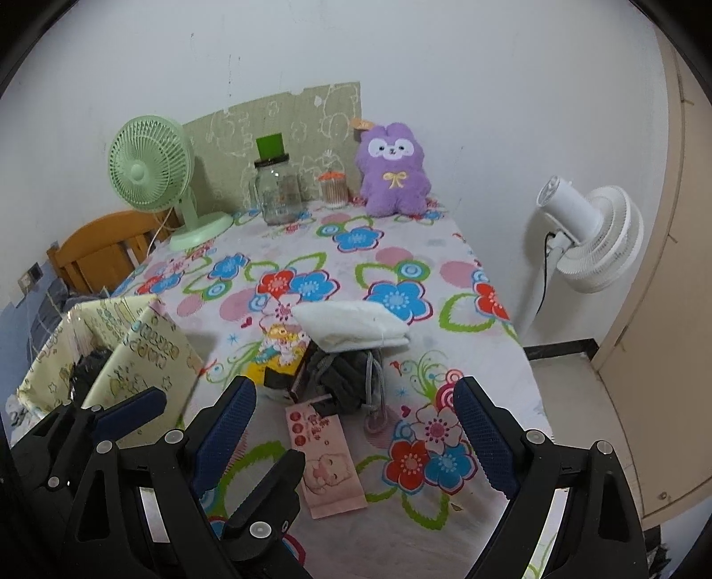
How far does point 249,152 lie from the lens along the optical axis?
0.564 metres

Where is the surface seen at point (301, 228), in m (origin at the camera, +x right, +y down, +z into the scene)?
(-0.102, -0.149, 0.510)

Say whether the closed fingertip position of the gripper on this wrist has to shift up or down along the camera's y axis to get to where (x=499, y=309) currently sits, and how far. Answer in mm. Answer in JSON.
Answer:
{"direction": "up", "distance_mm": 31}

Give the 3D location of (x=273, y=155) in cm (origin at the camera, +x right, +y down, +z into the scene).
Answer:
(-15.4, -28.8, 45.6)

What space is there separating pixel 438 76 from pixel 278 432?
698 mm

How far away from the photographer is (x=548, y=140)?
47.7 centimetres

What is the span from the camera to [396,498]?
0.503 feet

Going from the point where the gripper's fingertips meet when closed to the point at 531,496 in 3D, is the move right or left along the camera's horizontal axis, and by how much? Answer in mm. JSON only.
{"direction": "right", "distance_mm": 44}

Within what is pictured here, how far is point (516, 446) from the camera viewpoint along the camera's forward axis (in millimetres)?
66

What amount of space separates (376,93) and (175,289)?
1.871 ft

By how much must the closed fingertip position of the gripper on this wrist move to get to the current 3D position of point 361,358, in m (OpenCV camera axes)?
(0.005, 0.005, 0.083)

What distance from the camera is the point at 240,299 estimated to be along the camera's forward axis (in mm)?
351

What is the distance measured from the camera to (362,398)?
0.659ft

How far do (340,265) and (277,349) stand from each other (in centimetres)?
18.1

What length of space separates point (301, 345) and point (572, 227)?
613 millimetres

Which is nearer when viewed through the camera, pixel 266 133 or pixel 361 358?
pixel 361 358

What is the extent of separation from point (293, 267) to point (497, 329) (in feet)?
0.947

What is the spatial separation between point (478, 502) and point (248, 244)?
0.514m

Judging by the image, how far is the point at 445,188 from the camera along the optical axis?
605 mm

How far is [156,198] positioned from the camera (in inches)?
16.42

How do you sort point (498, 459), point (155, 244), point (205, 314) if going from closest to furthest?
1. point (498, 459)
2. point (205, 314)
3. point (155, 244)

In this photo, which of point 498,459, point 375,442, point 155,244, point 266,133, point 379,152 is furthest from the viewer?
point 155,244

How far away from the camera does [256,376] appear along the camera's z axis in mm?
218

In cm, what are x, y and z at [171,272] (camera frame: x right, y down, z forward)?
(-35.8, -6.5, 45.2)

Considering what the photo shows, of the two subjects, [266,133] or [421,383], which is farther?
[266,133]

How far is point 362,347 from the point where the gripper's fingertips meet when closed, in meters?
0.085

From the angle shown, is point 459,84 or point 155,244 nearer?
point 459,84
